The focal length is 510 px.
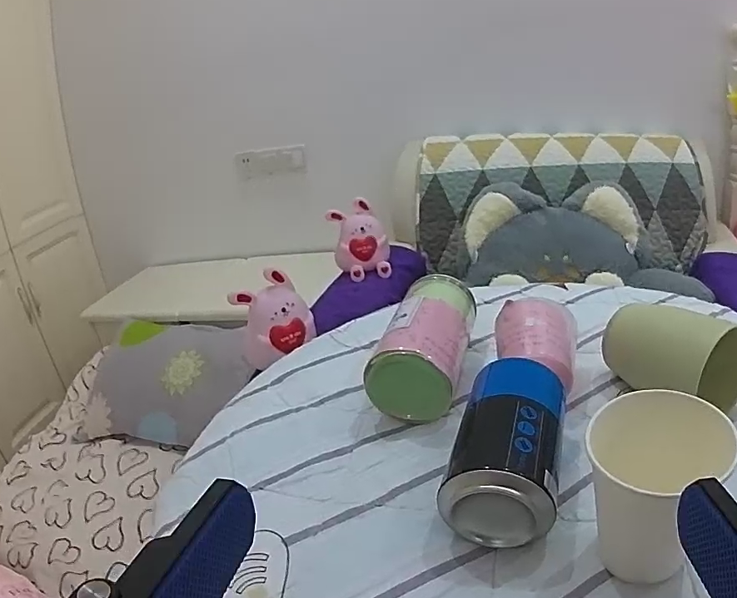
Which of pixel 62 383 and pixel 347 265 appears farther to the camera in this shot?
pixel 62 383

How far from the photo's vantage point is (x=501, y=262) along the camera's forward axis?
0.99m

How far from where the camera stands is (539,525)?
0.24m

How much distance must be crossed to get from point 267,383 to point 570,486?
284 millimetres

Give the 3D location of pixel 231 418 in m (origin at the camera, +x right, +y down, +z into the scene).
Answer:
(-0.119, 0.099, 0.419)

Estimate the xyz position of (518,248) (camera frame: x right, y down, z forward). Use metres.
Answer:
(0.294, -0.103, 0.982)

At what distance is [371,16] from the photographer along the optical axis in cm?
120.0

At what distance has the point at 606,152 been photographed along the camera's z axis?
105.0 cm

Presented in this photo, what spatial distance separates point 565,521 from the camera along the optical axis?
0.26m

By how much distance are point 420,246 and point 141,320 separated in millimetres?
823

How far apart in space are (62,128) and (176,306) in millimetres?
1033

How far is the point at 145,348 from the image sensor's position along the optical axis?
1220 millimetres

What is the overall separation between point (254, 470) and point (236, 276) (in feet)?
4.04

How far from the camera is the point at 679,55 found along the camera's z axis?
0.98m

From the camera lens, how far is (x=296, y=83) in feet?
4.43

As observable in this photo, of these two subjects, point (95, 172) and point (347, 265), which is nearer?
point (347, 265)

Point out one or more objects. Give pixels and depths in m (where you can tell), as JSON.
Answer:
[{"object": "pink-green can", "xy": [420, 346], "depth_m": 0.358}, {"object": "pale green cup", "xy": [679, 352], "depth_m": 0.295}, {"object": "white paper cup", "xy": [655, 485]}, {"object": "blue-black can", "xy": [508, 454], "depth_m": 0.245}, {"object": "pink can", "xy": [537, 338], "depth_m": 0.357}]

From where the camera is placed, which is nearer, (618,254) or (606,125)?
(618,254)
